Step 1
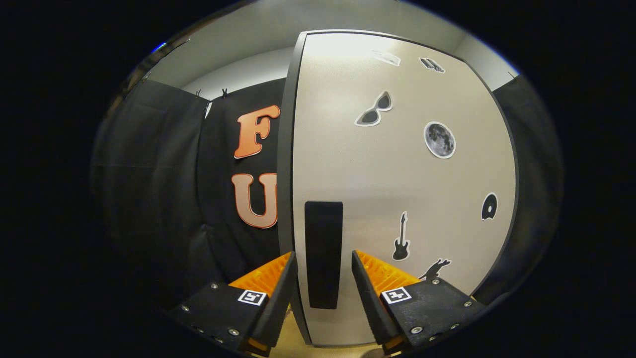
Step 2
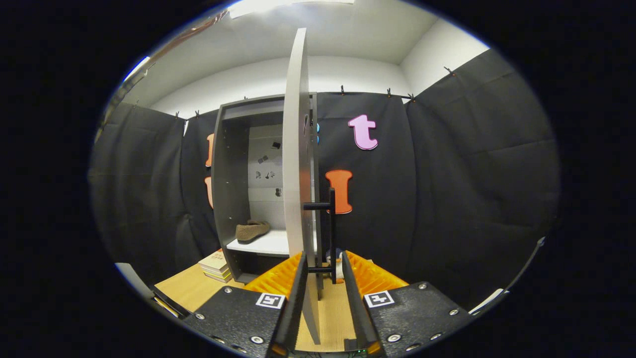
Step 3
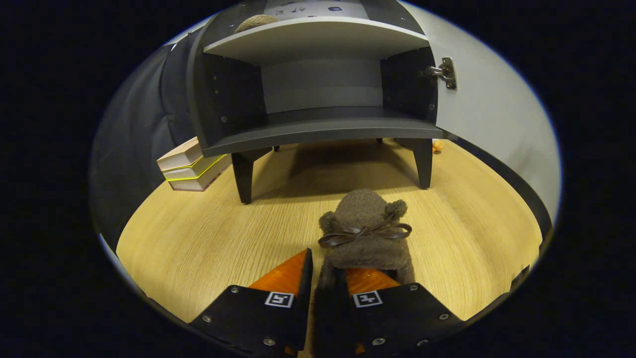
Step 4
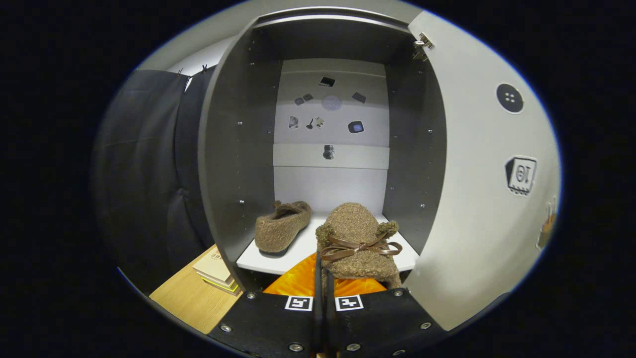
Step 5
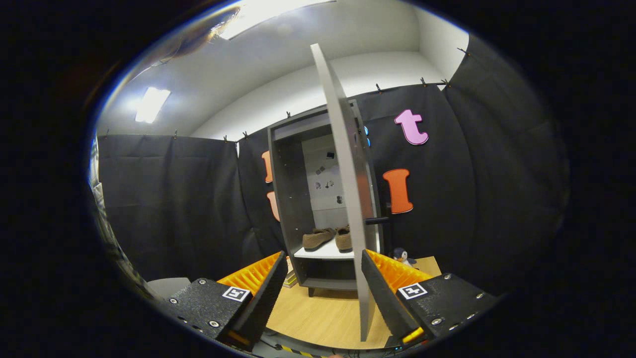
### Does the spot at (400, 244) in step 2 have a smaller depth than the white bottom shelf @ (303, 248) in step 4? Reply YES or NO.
NO

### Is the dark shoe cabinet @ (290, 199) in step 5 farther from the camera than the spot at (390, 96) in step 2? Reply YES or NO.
NO

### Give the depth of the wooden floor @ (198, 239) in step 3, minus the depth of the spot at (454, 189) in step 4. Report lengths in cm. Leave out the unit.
3.1

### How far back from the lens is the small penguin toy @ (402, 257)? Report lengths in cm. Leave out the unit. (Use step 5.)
60.3

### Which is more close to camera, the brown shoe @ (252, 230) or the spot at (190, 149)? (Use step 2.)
brown shoe @ (252, 230)

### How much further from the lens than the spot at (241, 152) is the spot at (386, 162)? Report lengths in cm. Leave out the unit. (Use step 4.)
18.6

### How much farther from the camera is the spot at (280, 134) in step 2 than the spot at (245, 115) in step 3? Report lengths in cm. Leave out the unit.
49.2

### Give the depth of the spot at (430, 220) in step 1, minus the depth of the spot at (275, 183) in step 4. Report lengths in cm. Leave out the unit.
-32.9

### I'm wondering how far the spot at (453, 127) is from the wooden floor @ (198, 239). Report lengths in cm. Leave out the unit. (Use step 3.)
41.7

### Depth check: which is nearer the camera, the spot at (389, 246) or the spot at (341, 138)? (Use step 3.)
spot at (389, 246)

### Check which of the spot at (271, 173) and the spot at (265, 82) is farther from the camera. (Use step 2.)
spot at (265, 82)

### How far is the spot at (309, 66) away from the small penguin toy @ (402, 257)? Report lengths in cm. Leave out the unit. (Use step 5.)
247.5

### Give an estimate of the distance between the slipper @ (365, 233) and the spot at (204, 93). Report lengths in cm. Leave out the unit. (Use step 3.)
27.2

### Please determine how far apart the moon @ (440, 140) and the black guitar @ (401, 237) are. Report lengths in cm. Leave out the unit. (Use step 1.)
12.3

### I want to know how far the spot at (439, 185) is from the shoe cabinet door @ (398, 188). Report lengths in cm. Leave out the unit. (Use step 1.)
4.6

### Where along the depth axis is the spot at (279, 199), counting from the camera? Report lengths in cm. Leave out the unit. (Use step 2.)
75.7

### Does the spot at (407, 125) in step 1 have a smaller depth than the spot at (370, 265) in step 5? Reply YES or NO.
NO

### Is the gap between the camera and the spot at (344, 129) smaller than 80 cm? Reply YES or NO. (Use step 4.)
YES

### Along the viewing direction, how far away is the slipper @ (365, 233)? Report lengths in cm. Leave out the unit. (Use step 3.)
12.3

